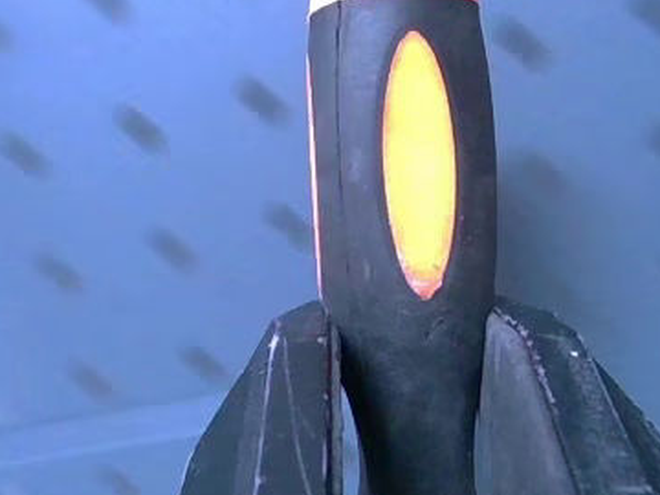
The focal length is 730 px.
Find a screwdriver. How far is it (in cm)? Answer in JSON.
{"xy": [396, 66], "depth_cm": 8.9}
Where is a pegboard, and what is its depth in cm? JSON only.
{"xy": [35, 176], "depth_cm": 17.4}
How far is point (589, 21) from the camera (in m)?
0.16
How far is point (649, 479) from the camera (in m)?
0.07
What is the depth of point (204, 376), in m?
0.18
